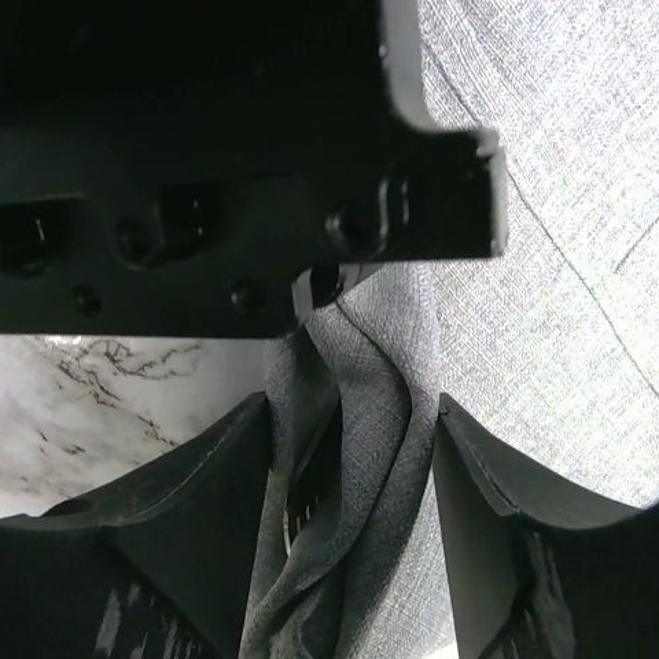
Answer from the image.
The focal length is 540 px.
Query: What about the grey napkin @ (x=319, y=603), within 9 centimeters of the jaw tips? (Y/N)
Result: Y.
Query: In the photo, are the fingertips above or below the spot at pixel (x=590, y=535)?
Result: Above.
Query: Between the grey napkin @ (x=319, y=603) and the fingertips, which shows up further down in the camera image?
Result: The grey napkin @ (x=319, y=603).
